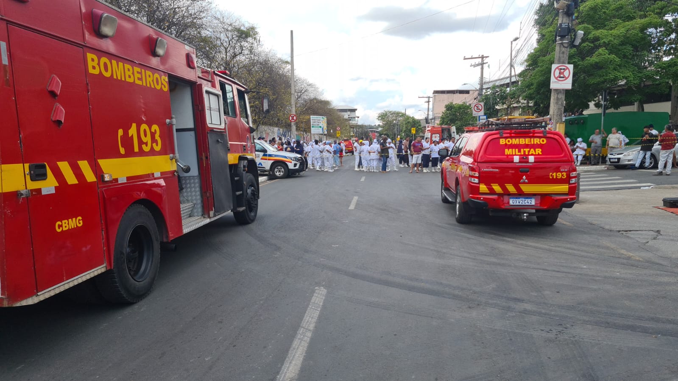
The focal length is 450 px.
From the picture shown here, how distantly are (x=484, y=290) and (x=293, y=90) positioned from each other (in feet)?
90.5

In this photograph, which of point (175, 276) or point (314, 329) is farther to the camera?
point (175, 276)

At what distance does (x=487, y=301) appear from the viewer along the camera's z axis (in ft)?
15.4

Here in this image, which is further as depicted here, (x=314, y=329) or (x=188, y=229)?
(x=188, y=229)

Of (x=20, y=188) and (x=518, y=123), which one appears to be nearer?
(x=20, y=188)

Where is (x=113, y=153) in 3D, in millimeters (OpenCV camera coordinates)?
(-2231, -365, 4461)

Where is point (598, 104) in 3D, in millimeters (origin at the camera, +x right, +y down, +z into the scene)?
(15168, -5006, 26359)

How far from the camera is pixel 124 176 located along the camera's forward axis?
15.1 ft

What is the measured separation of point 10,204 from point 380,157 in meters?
20.9

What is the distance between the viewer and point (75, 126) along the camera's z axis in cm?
392

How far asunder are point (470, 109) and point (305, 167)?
45190 millimetres

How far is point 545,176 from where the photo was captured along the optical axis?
7.64m

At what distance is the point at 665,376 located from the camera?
10.5 ft

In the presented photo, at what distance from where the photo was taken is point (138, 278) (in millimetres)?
4949

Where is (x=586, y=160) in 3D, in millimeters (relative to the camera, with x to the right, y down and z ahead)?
(12672, -1541, 23078)

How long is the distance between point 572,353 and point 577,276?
221 centimetres

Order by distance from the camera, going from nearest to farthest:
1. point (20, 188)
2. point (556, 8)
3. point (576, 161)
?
point (20, 188), point (556, 8), point (576, 161)

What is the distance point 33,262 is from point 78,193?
71 centimetres

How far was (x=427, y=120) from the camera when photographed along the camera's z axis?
79.5 metres

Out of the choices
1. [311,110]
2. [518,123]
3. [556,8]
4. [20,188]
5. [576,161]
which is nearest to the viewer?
[20,188]

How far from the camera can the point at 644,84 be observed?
25.4 meters

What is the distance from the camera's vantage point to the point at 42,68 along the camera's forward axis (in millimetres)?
3590

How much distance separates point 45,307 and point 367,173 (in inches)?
720
